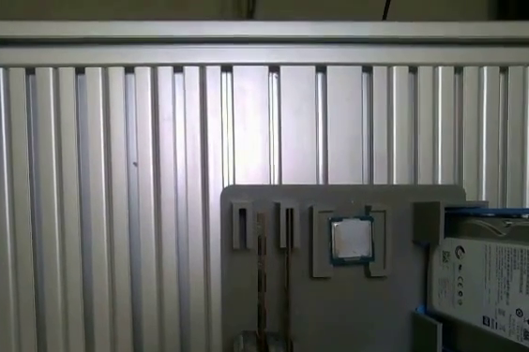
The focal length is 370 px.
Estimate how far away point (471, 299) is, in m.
0.253
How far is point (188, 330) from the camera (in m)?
0.309
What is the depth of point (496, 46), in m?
0.312
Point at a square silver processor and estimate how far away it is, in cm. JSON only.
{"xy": [351, 233], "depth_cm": 29.3}
